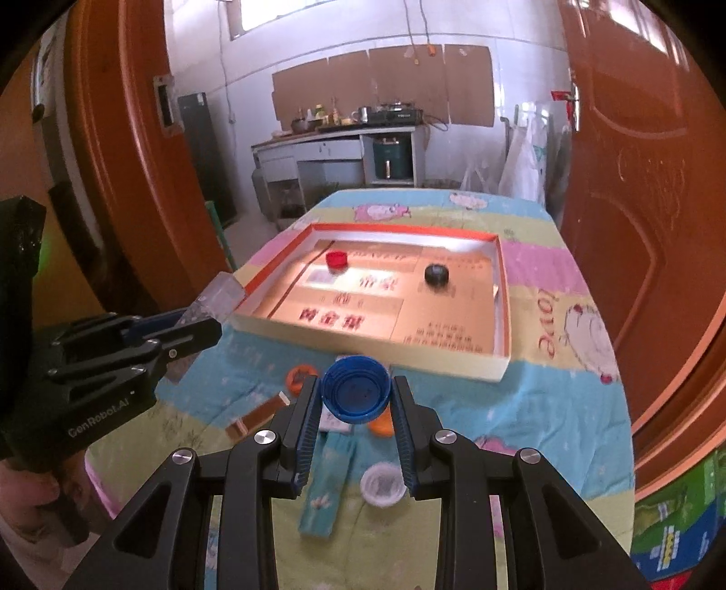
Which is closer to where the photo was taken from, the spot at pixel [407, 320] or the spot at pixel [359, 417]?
The spot at pixel [359, 417]
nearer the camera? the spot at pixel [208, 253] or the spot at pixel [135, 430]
The spot at pixel [135, 430]
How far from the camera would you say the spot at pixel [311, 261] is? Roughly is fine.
404 millimeters
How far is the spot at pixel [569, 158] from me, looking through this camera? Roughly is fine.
1032 millimeters
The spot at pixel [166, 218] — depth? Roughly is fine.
297 millimeters
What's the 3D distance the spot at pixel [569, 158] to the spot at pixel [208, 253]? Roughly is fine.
1708 millimeters
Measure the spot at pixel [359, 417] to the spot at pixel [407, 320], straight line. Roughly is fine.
189 millimeters
